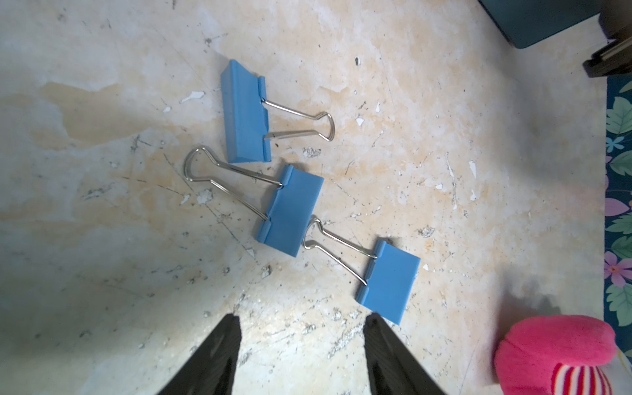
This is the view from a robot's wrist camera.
How far is the blue binder clip at column 286, row 217 beyond where the jaws currently end, along the gripper axis in inches? A rough figure will do.
2 inches
Does the blue binder clip at column 286, row 217 appear on the left or right relative to the tool tip?
[1] right [2] left
2
